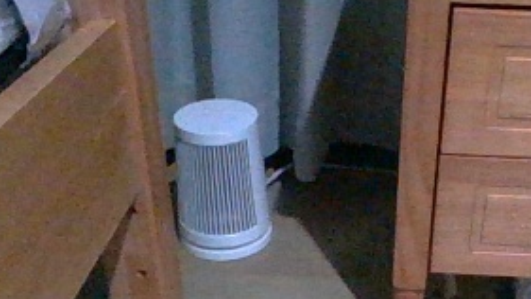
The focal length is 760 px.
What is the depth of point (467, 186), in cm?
79.0
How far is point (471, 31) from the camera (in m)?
0.694
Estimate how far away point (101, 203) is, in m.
0.609
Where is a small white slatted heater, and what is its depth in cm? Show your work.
Position in the image: (225, 226)
Endpoints: (209, 101), (229, 259)
Size in the image = sqrt((229 - 209)^2 + (259 - 101)^2) = 159 px
Actual size: about 21.0 cm
Depth = focal length * actual size / size in the image = 760 * 21.0 / 159 = 100.4 cm
